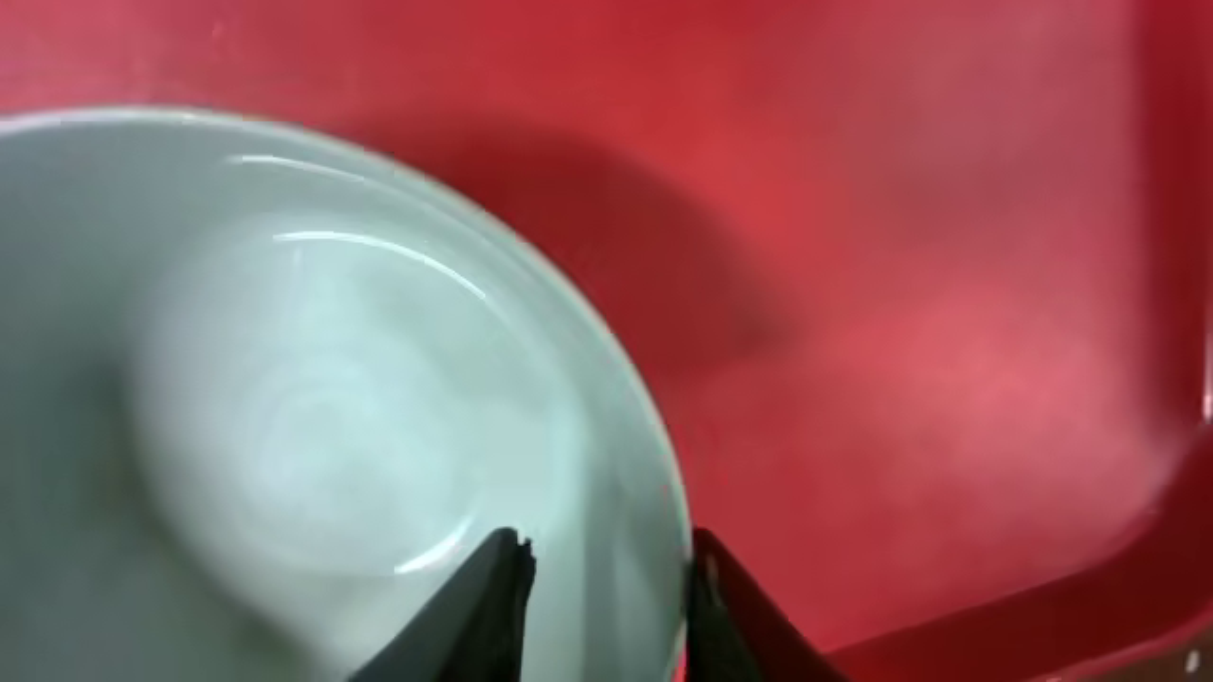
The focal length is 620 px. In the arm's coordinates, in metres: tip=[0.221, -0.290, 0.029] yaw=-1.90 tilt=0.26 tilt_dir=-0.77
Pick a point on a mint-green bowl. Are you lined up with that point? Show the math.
Mint-green bowl: at (325, 381)
Going straight down, the gripper lands at: (592, 502)
Error right in the image ≈ -0.050 m
Error up in the image ≈ 0.021 m
Image right, in the arm's axes = (cos(yaw), sin(yaw)) = (cos(-1.90), sin(-1.90)) = (-0.323, -0.946)
Image up, in the arm's axes = (-sin(yaw), cos(yaw)) = (0.946, -0.323)
Move = error right × image right + error up × image up = -0.050 × (-0.323, -0.946) + 0.021 × (0.946, -0.323) = (0.036, 0.041) m
New position = tip + move = (0.221, -0.290) + (0.036, 0.041) = (0.257, -0.249) m
Distance to move = √(0.036² + 0.041²) = 0.055 m
Lined up (within 0.02 m)? 0.055 ≥ 0.02, so no
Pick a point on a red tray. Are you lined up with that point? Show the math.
Red tray: at (910, 285)
Going straight down, the gripper lands at: (592, 502)
Error right in the image ≈ 0.068 m
Error up in the image ≈ 0.038 m
Image right, in the arm's axes = (cos(yaw), sin(yaw)) = (cos(-1.90), sin(-1.90)) = (-0.323, -0.946)
Image up, in the arm's axes = (-sin(yaw), cos(yaw)) = (0.946, -0.323)
Move = error right × image right + error up × image up = 0.068 × (-0.323, -0.946) + 0.038 × (0.946, -0.323) = (0.014, -0.077) m
New position = tip + move = (0.221, -0.290) + (0.014, -0.077) = (0.235, -0.367) m
Distance to move = √(0.014² + (-0.077)²) = 0.078 m
Lined up (within 0.02 m)? 0.078 ≥ 0.02, so no
